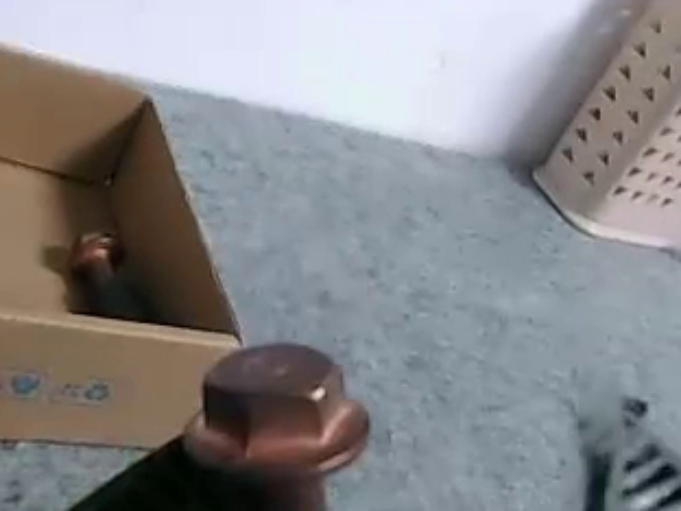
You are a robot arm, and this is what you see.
Prompt: distance the spot at x=535, y=77 and the spot at x=319, y=68
a. 75 mm
b. 329 mm
c. 157 mm
d. 689 mm
Response: c. 157 mm

Prompt: Which of the two, the spot at x=542, y=339 or the spot at x=365, y=391, is further from the camera?
a. the spot at x=365, y=391
b. the spot at x=542, y=339
Response: b. the spot at x=542, y=339

Prompt: From where this photo was taken, how far away is the spot at x=535, y=77?
a. 644 mm
b. 1045 mm
Response: a. 644 mm

Prompt: how far behind the spot at x=68, y=485, depth-wise, is the spot at x=553, y=359?
a. 199 mm
b. 126 mm
Response: a. 199 mm

